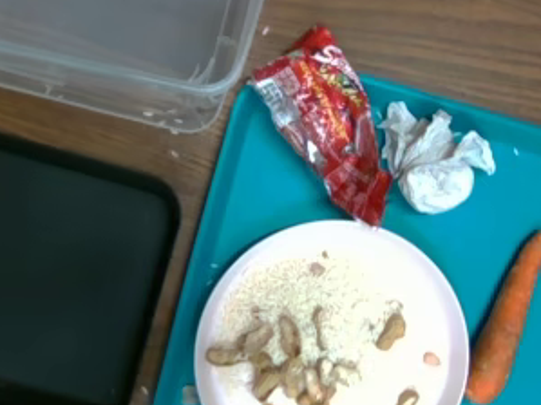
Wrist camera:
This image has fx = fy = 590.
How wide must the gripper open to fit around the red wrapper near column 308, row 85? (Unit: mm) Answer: It's about 55 millimetres across.
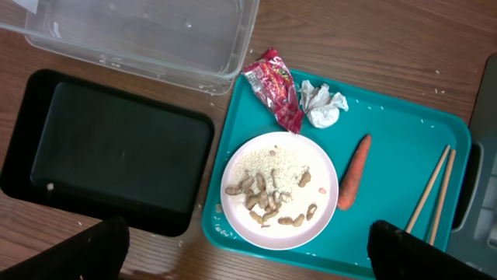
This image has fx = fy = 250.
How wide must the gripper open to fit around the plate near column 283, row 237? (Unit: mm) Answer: It's about 183 millimetres across.
